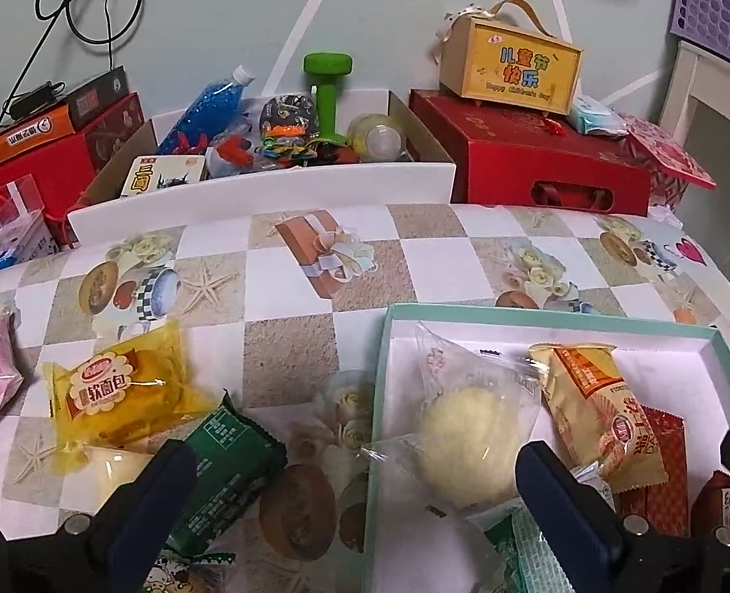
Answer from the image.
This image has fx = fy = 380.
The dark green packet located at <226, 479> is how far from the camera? 15.5 centimeters.
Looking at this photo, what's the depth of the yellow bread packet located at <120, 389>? 16.6 centimeters.
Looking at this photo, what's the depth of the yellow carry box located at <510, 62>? 46.2 centimeters.
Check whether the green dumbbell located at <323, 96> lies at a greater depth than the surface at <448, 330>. Yes.
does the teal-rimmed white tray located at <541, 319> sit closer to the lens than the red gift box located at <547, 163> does Yes.
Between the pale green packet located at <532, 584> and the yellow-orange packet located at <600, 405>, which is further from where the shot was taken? The yellow-orange packet.
